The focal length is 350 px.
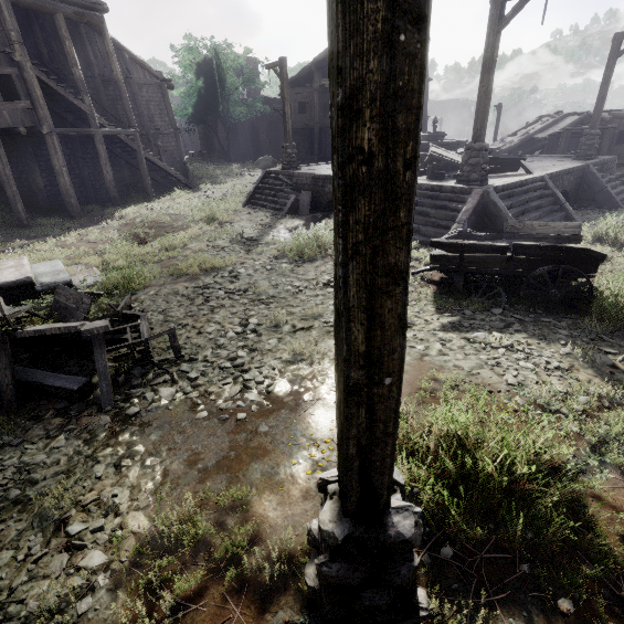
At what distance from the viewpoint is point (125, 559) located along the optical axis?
315 cm

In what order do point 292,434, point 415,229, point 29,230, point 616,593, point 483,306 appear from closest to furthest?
point 616,593
point 292,434
point 483,306
point 415,229
point 29,230

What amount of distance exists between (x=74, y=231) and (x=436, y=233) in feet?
50.3

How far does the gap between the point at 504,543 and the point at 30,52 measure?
83.7ft

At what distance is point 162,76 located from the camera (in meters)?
23.7

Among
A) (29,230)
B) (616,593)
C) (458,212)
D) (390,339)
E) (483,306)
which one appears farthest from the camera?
(29,230)

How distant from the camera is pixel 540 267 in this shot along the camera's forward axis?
6.65m

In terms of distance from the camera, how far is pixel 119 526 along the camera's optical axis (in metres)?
3.44

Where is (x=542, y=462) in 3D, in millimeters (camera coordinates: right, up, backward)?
(2270, -1476, -3437)

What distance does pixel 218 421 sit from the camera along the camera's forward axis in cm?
462

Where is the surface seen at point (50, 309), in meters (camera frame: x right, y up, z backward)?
(-5.77, 0.05, -7.88)

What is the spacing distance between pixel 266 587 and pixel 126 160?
990 inches

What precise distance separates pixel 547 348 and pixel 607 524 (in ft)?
10.0

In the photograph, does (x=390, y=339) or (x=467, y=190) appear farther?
(x=467, y=190)

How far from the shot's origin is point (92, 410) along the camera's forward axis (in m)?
4.94

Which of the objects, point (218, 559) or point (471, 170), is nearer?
point (218, 559)

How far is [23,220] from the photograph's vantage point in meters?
16.2

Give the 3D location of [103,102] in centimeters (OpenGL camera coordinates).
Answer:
(-1203, 1210, -2059)

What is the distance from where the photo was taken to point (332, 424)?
446 cm

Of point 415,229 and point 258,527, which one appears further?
point 415,229

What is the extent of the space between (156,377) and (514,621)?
200 inches

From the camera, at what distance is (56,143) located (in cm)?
1685

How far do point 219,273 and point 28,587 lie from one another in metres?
7.36
